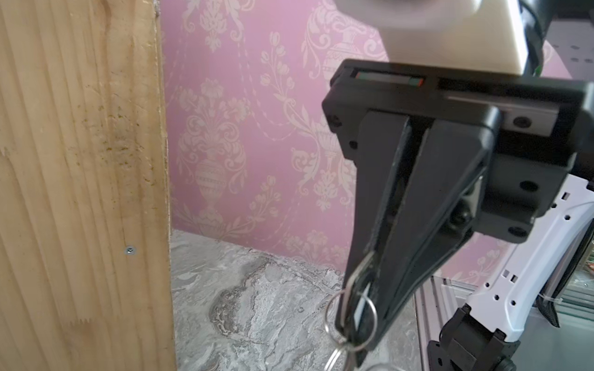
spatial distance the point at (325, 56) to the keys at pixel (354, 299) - 24 in.
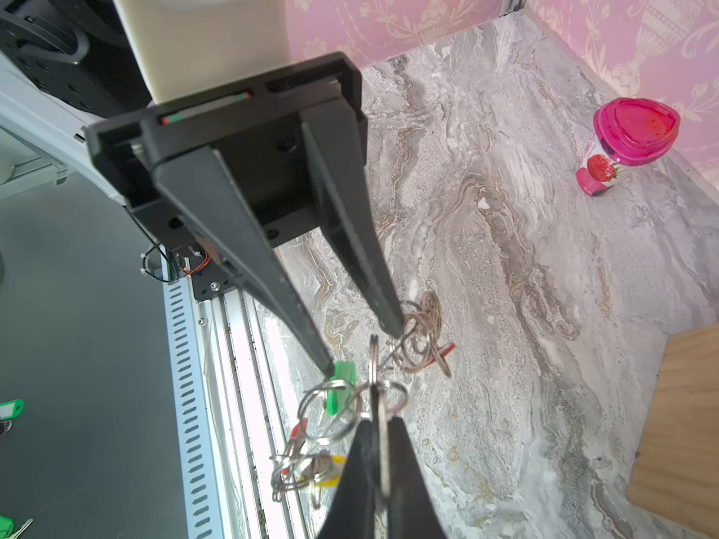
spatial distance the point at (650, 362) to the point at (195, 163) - 20 in.
